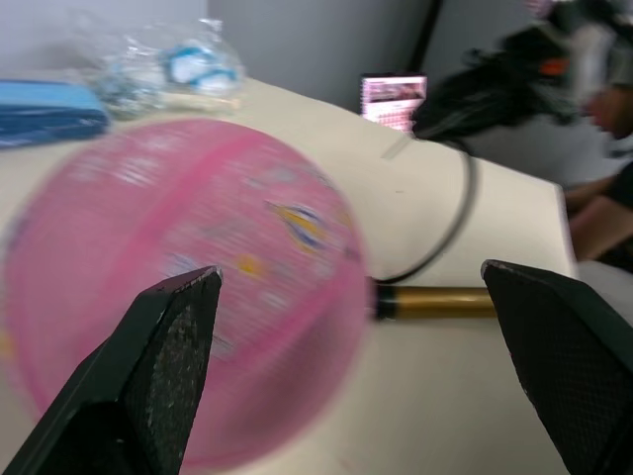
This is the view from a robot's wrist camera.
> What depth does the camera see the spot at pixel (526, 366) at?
Roughly 8.5 cm.
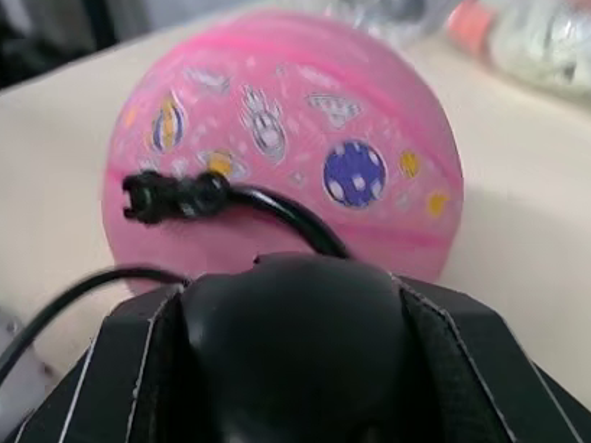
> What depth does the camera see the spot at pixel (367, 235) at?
Roughly 22.8 cm.
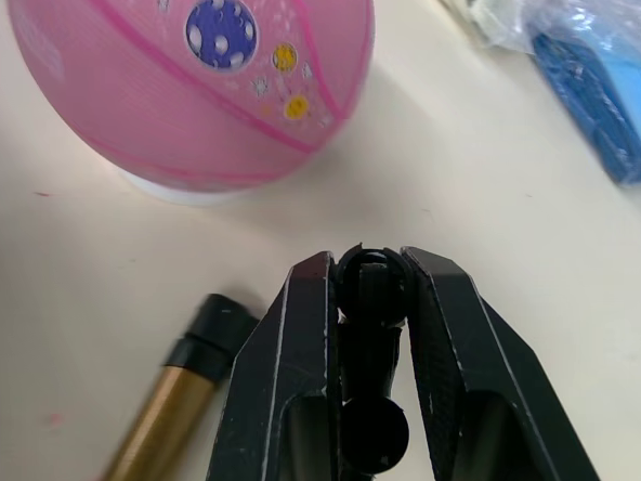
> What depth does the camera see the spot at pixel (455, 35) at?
Roughly 46.4 cm.
